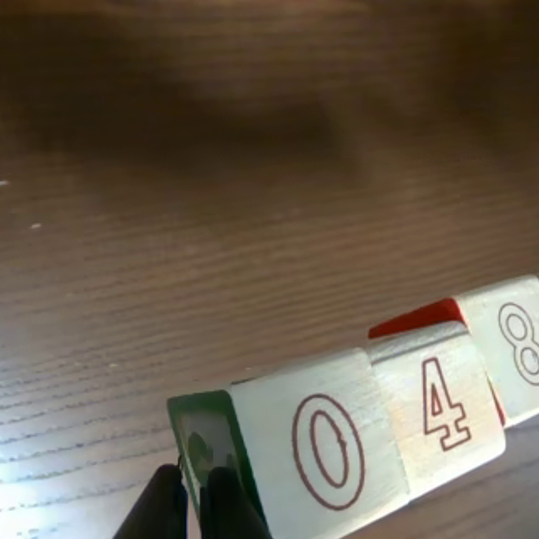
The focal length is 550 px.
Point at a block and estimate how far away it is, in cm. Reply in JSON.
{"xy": [432, 378], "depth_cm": 10.8}
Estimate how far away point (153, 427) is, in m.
0.218
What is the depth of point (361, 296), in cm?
25.3
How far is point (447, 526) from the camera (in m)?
0.302
